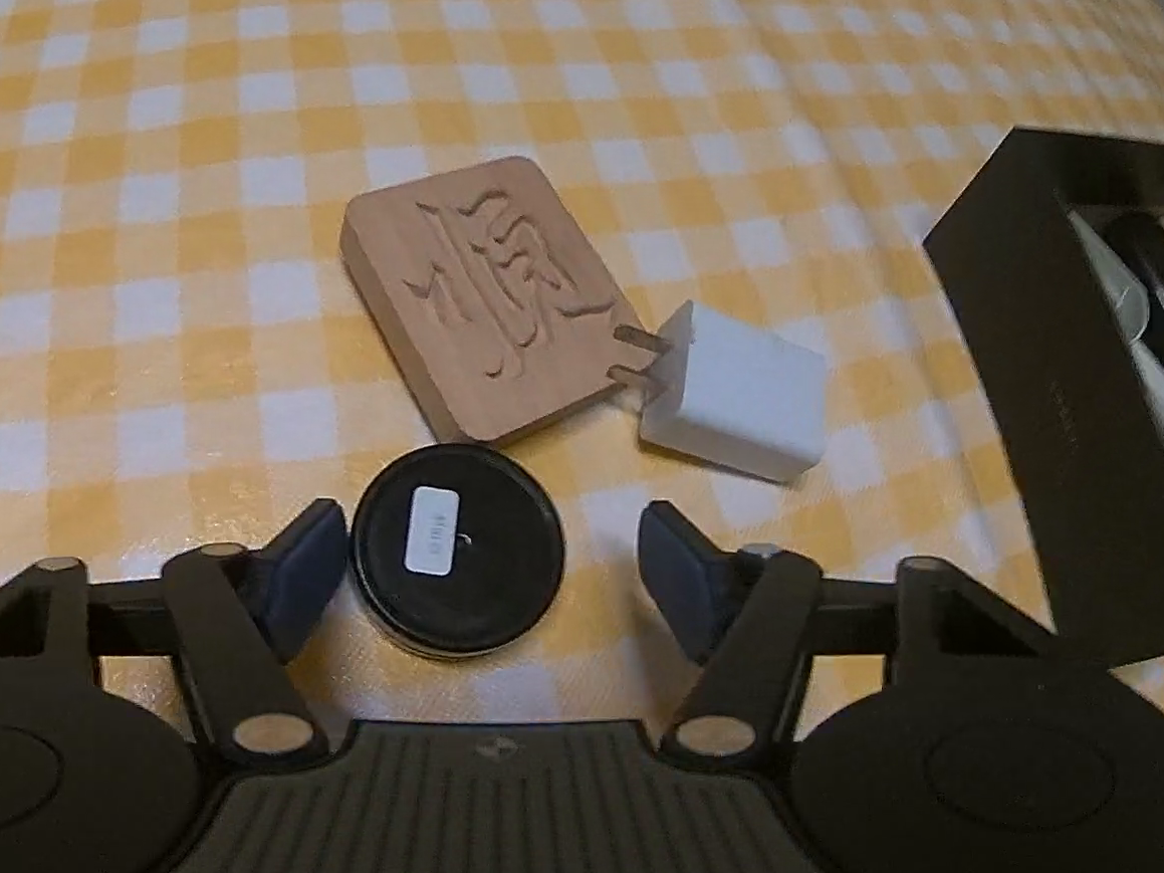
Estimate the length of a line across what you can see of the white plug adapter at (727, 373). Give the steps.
True size ≈ 3.9 cm
Edges: (700, 458), (744, 322)
Size in pixels = √((744 − 700)² + (458 − 322)²) = 143 px
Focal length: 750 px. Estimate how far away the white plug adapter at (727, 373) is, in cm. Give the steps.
Distance from the camera = focal length × true size ÷ size in pixels = 750 × 3.9 ÷ 143 = 20.5 cm
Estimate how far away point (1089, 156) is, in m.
0.217
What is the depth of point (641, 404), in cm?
21.1
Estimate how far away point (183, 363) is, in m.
0.190
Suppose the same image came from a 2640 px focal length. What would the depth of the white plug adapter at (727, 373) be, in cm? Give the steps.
Distance from the camera = focal length × true size ÷ size in pixels = 2640 × 3.9 ÷ 143 = 72.0 cm
